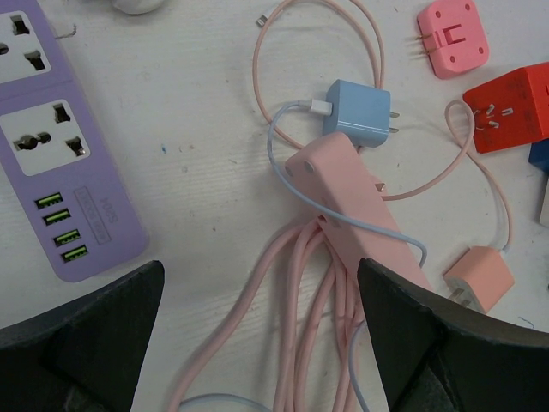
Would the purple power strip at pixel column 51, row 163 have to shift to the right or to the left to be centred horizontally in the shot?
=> Right.
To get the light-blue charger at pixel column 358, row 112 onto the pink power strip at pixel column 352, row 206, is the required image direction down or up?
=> Down.
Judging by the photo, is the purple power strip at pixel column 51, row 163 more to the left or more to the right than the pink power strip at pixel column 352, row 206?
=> Left.
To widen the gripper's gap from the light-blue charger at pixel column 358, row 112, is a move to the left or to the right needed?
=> Left.
